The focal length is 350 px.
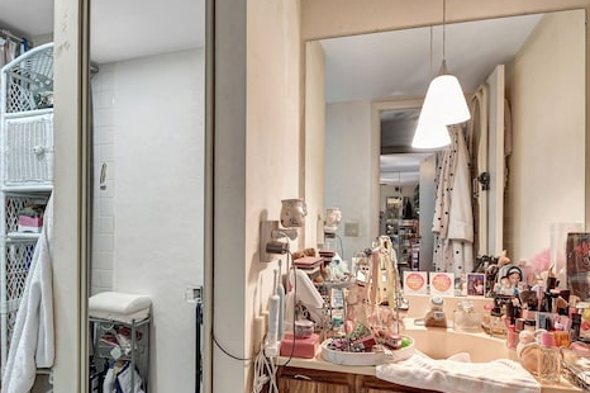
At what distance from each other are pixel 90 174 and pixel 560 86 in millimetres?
2070

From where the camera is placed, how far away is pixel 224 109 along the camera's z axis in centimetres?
124

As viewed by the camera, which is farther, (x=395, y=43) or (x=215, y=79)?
(x=395, y=43)

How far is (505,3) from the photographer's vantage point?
1671mm

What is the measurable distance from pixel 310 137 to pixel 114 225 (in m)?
1.04

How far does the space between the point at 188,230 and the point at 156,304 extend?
0.33m

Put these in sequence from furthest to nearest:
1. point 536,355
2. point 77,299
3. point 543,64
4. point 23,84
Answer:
point 23,84 > point 543,64 > point 77,299 > point 536,355

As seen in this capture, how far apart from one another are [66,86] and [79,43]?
177 millimetres

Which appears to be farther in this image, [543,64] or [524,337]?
[543,64]

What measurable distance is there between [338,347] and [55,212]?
1256mm

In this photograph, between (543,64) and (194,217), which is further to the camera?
(543,64)

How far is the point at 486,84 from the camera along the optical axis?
172 centimetres

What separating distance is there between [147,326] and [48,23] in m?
2.01

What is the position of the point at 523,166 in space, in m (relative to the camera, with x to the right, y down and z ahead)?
(1.08, -0.14, 1.68)

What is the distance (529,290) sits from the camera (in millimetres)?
1412

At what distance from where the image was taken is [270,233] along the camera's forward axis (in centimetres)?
136

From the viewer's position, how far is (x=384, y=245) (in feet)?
5.08

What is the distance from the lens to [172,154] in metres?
1.32

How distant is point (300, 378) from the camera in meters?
1.26

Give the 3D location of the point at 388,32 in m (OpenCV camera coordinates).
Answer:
(0.46, -0.81, 1.79)

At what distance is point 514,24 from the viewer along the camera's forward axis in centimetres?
168

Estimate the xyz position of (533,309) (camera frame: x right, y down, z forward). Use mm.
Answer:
(938, 448, 1370)

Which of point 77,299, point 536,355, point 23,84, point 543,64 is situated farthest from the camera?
point 23,84
